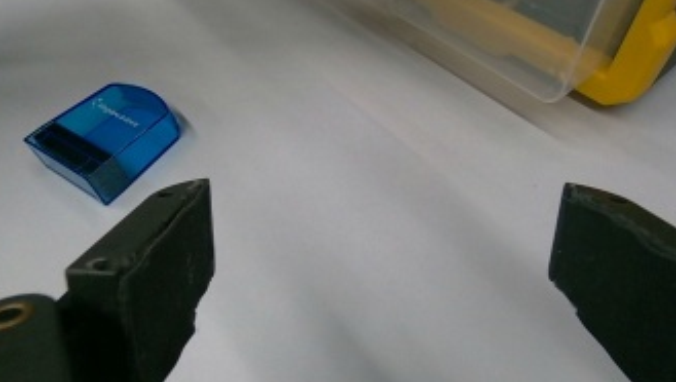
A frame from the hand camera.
What's the depth to the surface at (x=360, y=243)? Use metres. Answer in a sentence. -> Looking through the camera, the surface at (x=360, y=243) is about 0.196 m away.
Now find how far the surface at (x=664, y=95) is from the surface at (x=309, y=89). Use metres. Answer in a sentence. -> distance from the surface at (x=309, y=89) to the surface at (x=664, y=95) is roughly 0.196 m
Does the surface at (x=33, y=261) lie farther from the camera than the surface at (x=586, y=109)? -> no
Estimate the camera's range to the surface at (x=72, y=296). Use metres. Answer in a sentence. -> Seen from the camera, the surface at (x=72, y=296) lies at a depth of 0.064 m.
The surface at (x=613, y=83) is how far from the camera? Use metres. Answer in a sentence. -> The camera is separated from the surface at (x=613, y=83) by 0.217 m.
Is the surface at (x=309, y=89) less than 0.1 m out from the lens? -> no
Along the viewing direction, how far away is the surface at (x=664, y=95)? Use metres. Answer in a sentence. -> As far as I can tell, the surface at (x=664, y=95) is 0.239 m from the camera.
Quick check: how far is the surface at (x=33, y=261) from the surface at (x=360, y=243)? Use metres. Answer in a sentence. -> The distance from the surface at (x=33, y=261) to the surface at (x=360, y=243) is 0.148 m.
